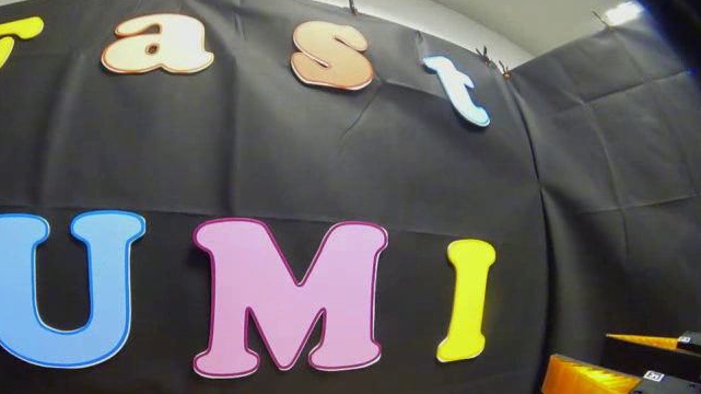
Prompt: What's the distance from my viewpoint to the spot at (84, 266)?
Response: 432 mm.

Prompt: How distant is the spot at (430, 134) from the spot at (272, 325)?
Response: 583 mm.

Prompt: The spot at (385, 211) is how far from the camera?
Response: 690 mm.

